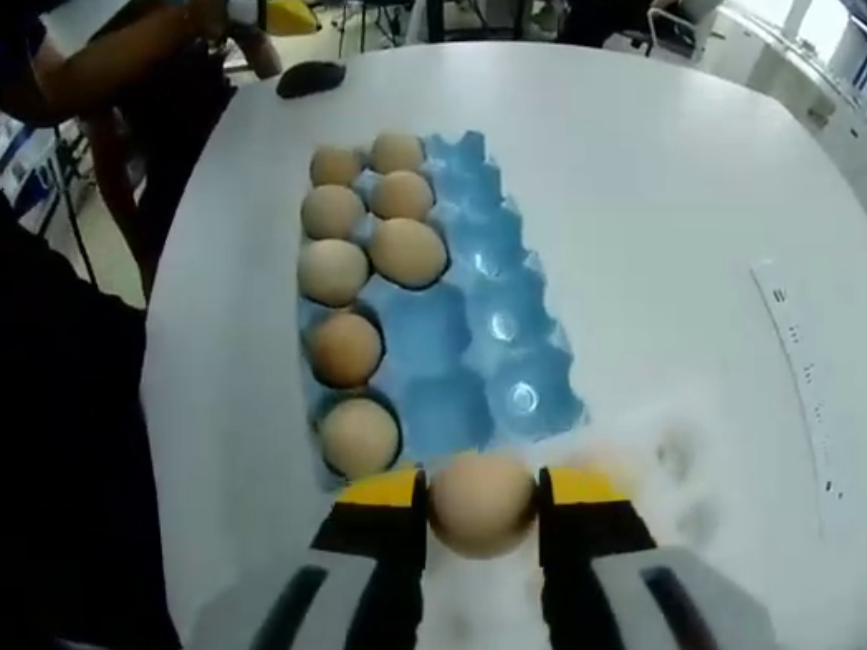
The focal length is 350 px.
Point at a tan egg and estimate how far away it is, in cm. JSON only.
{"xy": [409, 255], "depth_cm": 18.8}
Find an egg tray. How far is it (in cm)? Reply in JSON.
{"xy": [472, 374], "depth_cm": 17.6}
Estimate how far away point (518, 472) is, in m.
0.10
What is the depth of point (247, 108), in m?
0.34
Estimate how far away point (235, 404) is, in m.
0.19
